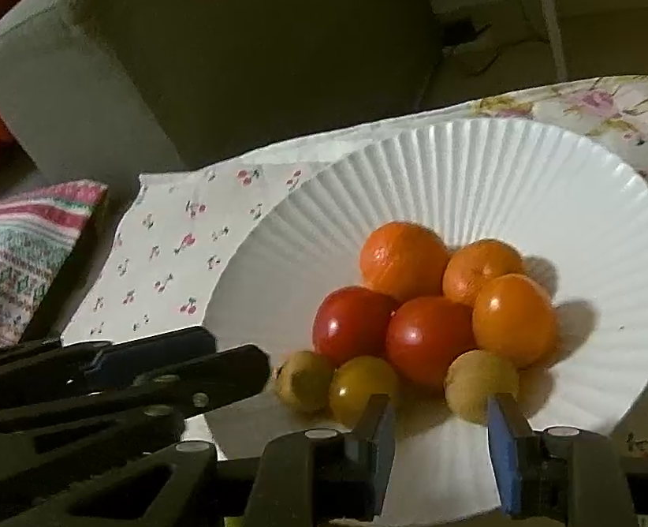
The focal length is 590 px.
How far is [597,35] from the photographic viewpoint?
1.013 metres

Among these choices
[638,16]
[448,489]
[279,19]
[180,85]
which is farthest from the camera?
[638,16]

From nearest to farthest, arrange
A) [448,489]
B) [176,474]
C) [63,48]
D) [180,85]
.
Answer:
[176,474], [448,489], [63,48], [180,85]

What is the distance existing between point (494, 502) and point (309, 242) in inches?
6.95

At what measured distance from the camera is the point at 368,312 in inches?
9.50

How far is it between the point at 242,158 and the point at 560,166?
26.2cm

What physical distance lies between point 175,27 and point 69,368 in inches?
12.89

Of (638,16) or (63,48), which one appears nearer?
(63,48)

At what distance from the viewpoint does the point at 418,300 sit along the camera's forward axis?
232 mm

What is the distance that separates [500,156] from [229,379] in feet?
0.577

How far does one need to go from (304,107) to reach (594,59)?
0.653 meters

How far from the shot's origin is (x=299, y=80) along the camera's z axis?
0.611 meters

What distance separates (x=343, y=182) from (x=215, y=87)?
0.757 ft

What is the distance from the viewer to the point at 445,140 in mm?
303

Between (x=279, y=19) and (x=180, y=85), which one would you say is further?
(x=279, y=19)

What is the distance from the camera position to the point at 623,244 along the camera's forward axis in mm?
216

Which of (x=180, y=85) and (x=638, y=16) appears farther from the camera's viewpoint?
(x=638, y=16)

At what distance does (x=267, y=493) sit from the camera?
78 mm

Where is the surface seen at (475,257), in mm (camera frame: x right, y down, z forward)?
(63, -3, 239)

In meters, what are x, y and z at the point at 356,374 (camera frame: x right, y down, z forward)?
(0.012, 0.042, 0.220)

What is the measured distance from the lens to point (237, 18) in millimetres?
515

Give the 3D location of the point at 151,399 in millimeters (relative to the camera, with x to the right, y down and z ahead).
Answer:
(-53, 40, 169)

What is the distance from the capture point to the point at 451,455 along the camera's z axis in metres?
0.199
